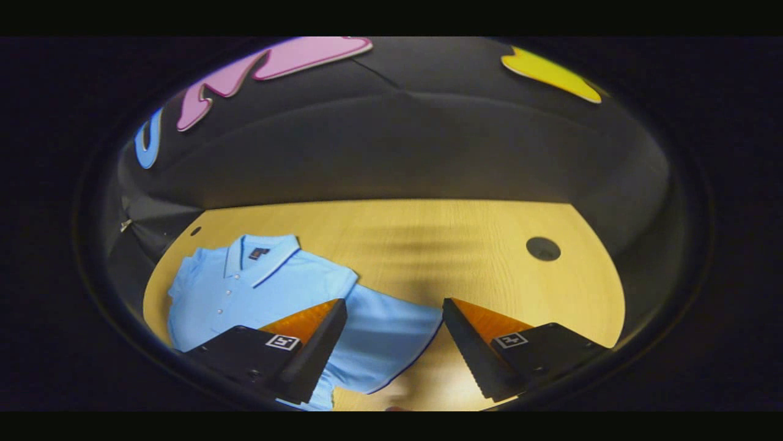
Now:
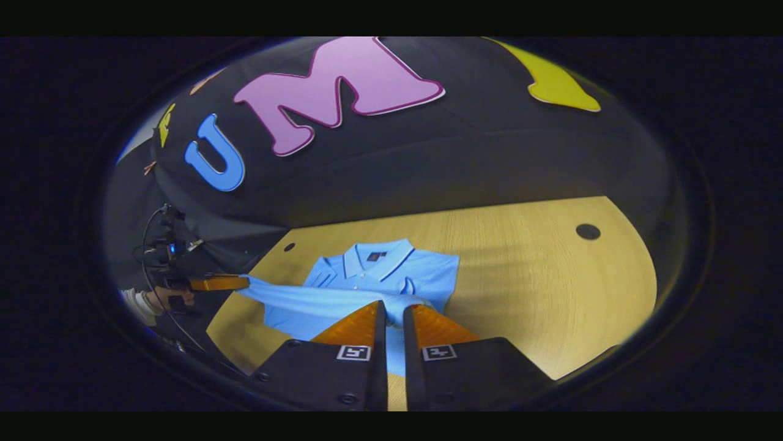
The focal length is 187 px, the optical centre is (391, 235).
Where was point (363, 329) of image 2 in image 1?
on the gripper
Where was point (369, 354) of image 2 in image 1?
on the gripper
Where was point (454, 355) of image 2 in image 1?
on the gripper
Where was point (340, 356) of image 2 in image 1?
on the gripper
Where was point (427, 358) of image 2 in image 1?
on the gripper
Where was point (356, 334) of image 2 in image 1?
on the gripper
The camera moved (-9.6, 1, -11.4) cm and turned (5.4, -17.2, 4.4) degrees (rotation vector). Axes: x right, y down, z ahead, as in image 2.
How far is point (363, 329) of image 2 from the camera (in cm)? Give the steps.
In image 1: it moves with the camera, so can't triangulate
Depth ≈ 10.0 cm
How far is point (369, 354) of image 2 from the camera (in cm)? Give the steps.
In image 1: it moves with the camera, so can't triangulate
Depth ≈ 6.8 cm
